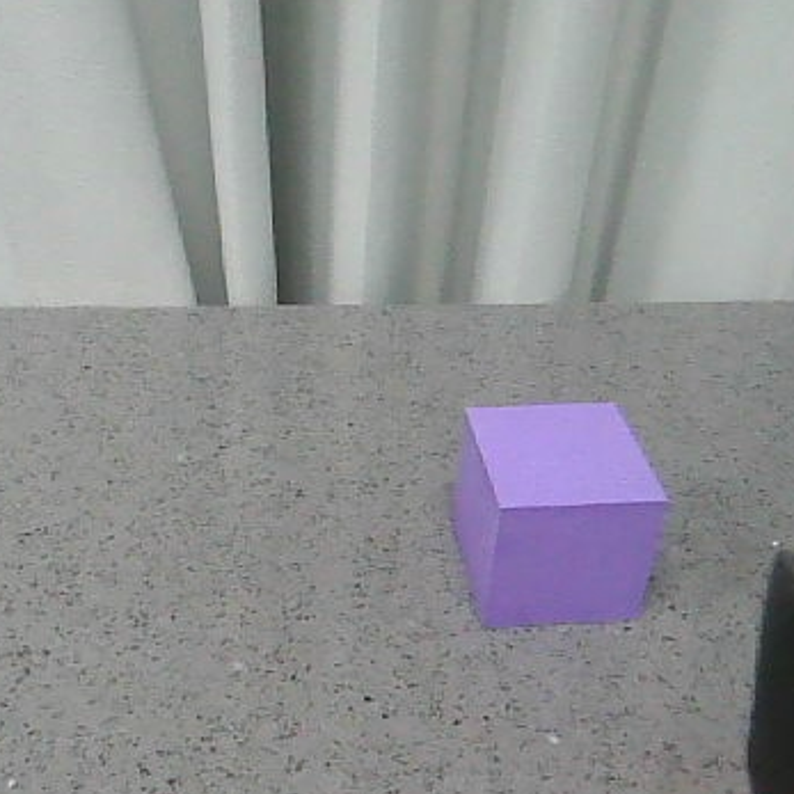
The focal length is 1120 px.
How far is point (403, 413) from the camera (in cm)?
53.5
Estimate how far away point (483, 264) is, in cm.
63.2
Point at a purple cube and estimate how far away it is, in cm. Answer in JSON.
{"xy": [559, 511], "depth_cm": 39.0}
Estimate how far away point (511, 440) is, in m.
0.42
